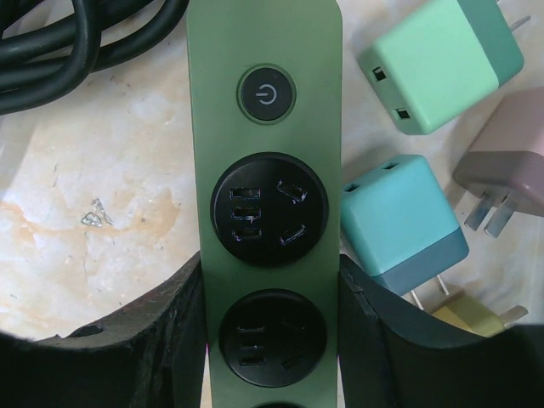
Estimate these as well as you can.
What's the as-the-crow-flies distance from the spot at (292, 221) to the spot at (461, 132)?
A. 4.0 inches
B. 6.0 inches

A.

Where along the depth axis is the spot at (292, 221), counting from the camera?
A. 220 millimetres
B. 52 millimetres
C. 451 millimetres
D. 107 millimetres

D.

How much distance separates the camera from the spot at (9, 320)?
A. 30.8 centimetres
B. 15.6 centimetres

B.

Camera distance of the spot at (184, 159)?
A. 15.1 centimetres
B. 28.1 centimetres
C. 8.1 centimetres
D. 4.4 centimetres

A.

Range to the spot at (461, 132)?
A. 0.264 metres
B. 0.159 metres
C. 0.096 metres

B.

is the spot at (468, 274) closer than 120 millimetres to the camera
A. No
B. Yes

A.

